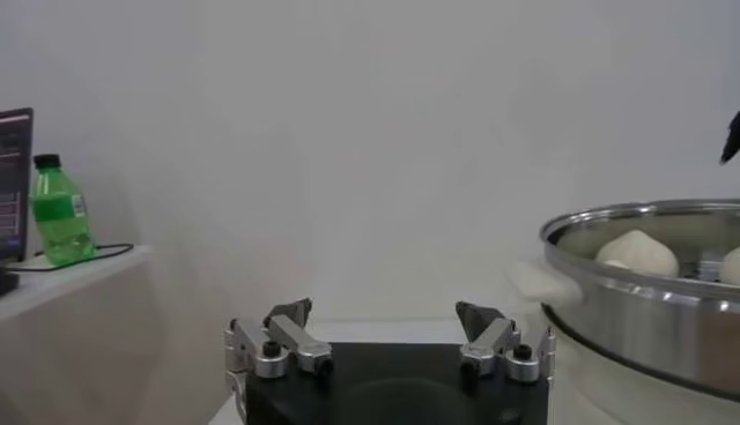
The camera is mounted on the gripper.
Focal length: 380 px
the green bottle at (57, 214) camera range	568 millimeters
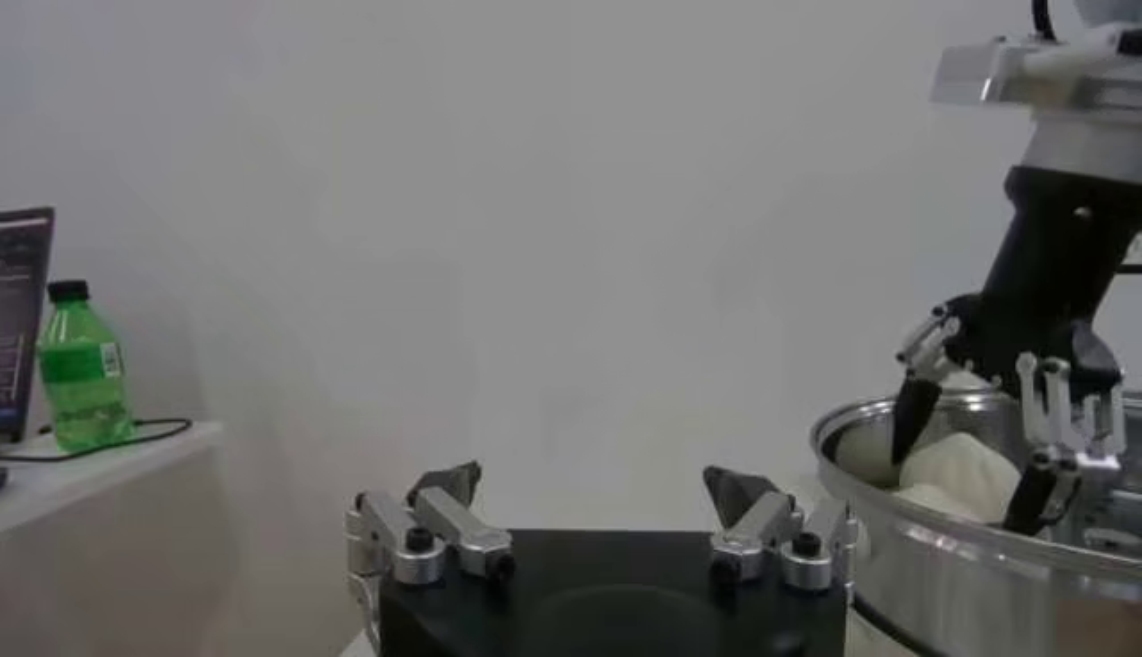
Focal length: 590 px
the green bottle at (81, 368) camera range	571 millimeters
